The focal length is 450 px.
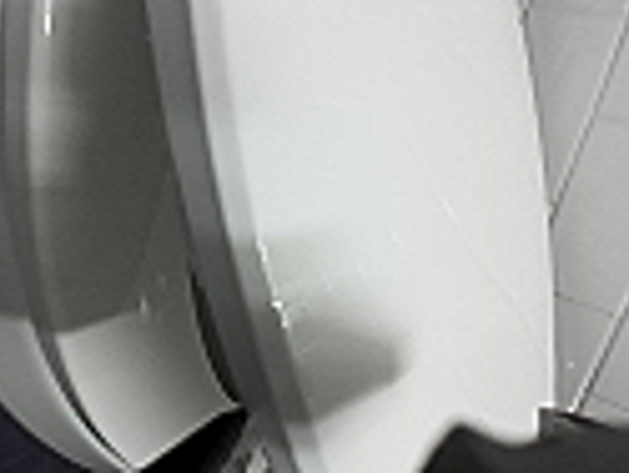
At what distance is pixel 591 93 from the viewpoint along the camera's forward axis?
42.1 centimetres

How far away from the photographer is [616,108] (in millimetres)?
411

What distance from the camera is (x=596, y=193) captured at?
0.42m

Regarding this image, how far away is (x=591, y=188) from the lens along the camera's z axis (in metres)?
0.42

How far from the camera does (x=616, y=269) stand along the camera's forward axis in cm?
42.5

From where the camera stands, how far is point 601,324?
1.445ft

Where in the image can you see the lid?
[395, 188]
